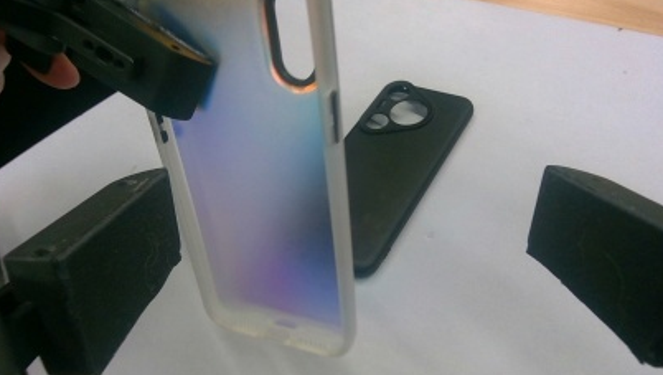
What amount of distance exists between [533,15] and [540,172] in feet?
0.616

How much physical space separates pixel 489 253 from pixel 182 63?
0.187 metres

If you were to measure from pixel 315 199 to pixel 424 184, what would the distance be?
128 mm

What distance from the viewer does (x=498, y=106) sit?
0.277 meters

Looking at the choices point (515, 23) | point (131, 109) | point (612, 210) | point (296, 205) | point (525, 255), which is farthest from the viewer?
point (131, 109)

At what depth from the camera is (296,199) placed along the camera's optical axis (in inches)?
5.36

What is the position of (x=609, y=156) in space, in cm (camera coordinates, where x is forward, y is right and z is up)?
(23.0, 17.8, 2.0)

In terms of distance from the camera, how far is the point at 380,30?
1.238 feet

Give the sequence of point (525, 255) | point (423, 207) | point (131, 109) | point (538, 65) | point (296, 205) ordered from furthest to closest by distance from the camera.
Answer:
1. point (131, 109)
2. point (538, 65)
3. point (423, 207)
4. point (525, 255)
5. point (296, 205)

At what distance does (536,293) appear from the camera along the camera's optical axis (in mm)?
191

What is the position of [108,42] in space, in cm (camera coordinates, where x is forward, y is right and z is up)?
(10.7, -6.8, 4.4)

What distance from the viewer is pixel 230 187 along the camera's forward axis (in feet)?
0.474

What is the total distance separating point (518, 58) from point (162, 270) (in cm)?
32.5

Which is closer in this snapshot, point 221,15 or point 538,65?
point 221,15

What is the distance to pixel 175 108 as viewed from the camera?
119 millimetres

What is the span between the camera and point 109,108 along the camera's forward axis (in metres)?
0.414

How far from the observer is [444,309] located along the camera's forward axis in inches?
7.76

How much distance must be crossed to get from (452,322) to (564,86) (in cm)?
20.4

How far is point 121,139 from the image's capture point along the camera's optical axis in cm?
37.1

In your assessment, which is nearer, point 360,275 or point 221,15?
point 221,15

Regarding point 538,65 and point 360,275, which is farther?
point 538,65

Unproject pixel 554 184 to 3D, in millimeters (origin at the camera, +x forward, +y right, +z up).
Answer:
(82, 51, 1)
